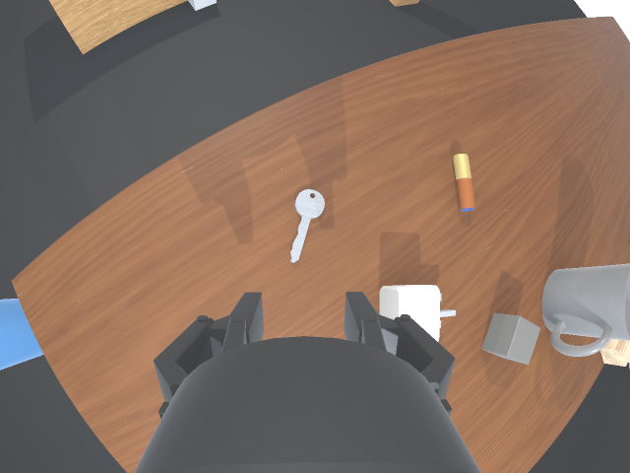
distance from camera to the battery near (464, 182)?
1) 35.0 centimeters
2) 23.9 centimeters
2)
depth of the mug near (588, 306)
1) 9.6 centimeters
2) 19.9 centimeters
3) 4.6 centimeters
2)
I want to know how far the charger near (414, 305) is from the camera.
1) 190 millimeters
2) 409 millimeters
1)
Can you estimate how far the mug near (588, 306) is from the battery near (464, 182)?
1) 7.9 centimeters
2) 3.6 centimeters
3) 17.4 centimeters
3)
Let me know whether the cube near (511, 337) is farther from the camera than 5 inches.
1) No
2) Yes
2)
